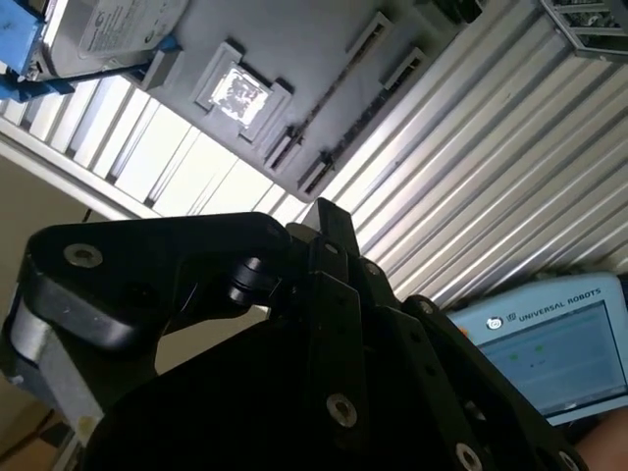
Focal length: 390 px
The scene depth at point 512,104 is 32.5 centimetres.
Of point 274,143 and point 96,259, the one with the larger depth is point 274,143.
In terms of distance to the camera, between point 64,109 and point 44,356 the larger belongs to point 64,109.
Looking at point 179,34 and point 147,154, what sits nearer the lens is point 179,34.
The Euclidean distance from point 64,109 to point 147,154 measures 7.6 centimetres.
